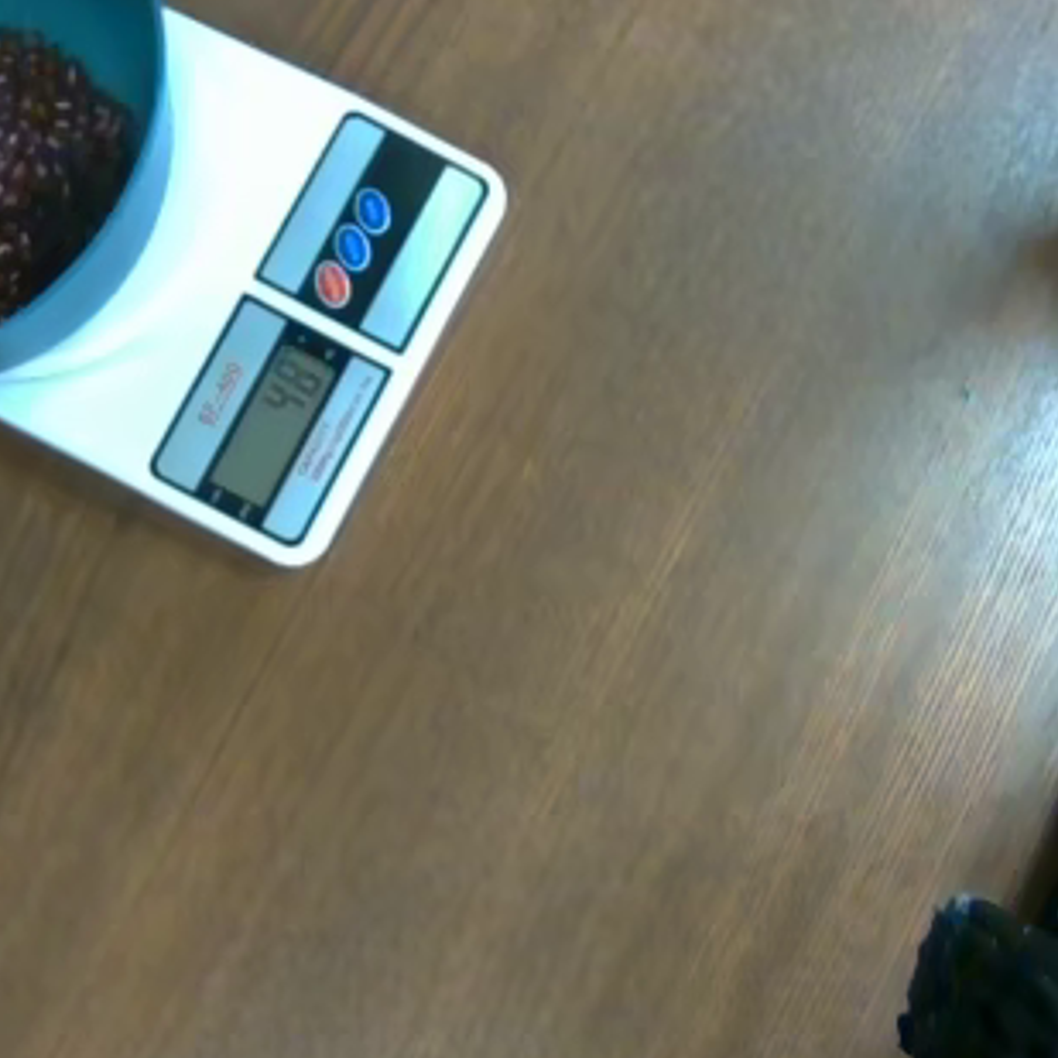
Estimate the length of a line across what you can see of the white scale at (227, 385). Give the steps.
Actual size ≈ 15.2 cm
Opposite edges: (131, 486), (342, 90)
Apparent size = √((342 − 131)² + (486 − 90)²) = 449 px
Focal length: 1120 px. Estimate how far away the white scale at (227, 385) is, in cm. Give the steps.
Depth = focal length × actual size / apparent size = 1120 × 15.2 / 449 = 37.9 cm
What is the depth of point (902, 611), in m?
0.37
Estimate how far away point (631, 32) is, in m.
0.40
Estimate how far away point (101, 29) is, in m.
0.35
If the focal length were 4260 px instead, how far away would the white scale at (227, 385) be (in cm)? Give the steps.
Depth = focal length × actual size / apparent size = 4260 × 15.2 / 449 = 144.2 cm
